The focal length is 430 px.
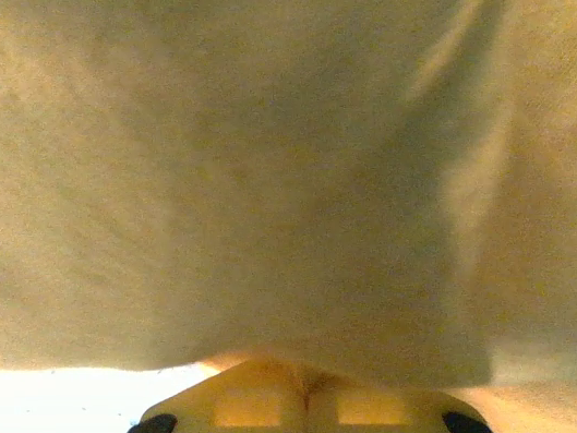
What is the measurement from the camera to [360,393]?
7.1cm

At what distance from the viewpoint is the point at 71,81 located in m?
0.072

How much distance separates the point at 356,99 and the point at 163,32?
0.033 meters

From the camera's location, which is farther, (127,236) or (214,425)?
(127,236)

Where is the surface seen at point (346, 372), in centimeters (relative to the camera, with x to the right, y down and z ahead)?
(1.1, 2.8, 7.8)

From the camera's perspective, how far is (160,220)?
82mm

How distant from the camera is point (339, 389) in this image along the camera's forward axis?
0.235 feet

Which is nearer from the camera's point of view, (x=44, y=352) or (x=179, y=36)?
(x=179, y=36)

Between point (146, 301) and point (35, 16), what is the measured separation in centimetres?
5.5

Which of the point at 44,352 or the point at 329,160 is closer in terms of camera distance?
the point at 329,160

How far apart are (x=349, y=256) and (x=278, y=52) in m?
0.039

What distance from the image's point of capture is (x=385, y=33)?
6.6 centimetres

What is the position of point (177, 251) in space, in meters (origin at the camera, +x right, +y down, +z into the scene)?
(-0.022, 0.007, 0.084)

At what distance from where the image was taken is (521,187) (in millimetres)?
75

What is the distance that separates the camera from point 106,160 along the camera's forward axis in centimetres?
7.7

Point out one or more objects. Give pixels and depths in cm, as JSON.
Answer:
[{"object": "t-shirt", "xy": [279, 161], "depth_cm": 7.6}]

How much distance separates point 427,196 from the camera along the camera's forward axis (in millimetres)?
76

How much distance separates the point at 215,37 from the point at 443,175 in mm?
45
